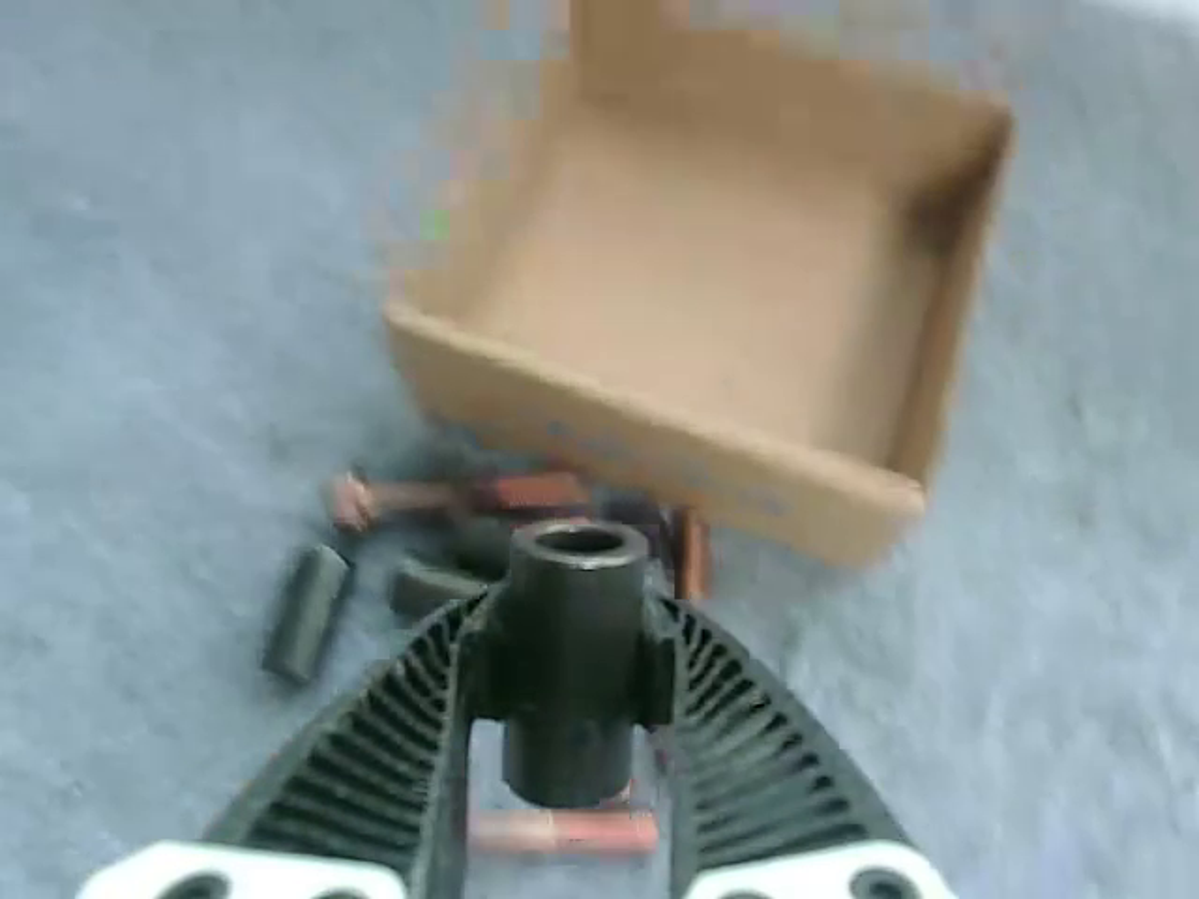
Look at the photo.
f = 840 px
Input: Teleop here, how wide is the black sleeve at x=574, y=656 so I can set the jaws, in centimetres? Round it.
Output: 2 cm.
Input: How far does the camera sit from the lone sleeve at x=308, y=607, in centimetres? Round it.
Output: 23 cm.
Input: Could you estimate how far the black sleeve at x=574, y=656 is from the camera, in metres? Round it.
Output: 0.11 m.
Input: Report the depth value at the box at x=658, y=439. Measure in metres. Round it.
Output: 0.23 m.
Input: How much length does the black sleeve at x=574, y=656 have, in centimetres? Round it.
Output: 4 cm.
